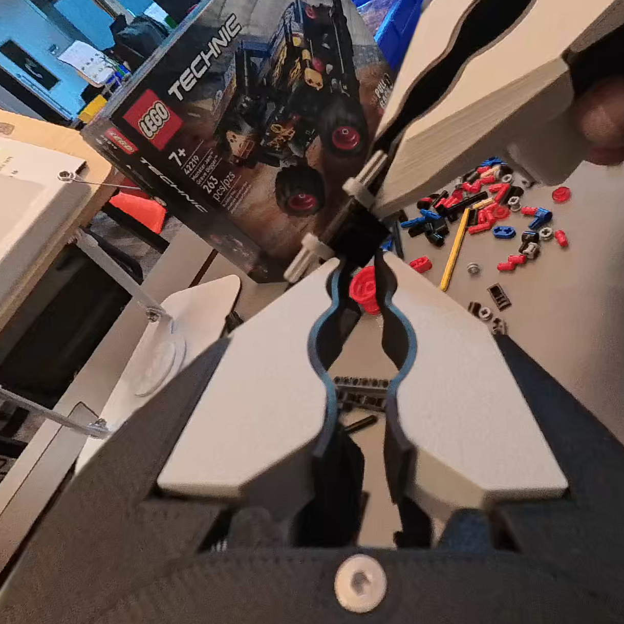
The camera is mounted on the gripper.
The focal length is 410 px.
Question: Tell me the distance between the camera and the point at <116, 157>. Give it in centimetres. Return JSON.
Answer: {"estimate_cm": 32.9}

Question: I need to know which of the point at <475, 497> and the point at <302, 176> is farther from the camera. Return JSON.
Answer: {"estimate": "point at <302, 176>"}

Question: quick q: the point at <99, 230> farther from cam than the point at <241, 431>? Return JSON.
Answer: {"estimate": true}

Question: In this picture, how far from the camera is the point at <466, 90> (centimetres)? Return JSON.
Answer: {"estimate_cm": 10.5}

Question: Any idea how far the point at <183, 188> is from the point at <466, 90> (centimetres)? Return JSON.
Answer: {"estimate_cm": 26.1}

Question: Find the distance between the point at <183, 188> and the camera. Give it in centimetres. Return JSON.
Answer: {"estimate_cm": 32.5}

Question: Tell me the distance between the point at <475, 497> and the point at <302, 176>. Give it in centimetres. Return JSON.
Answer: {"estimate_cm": 35.4}

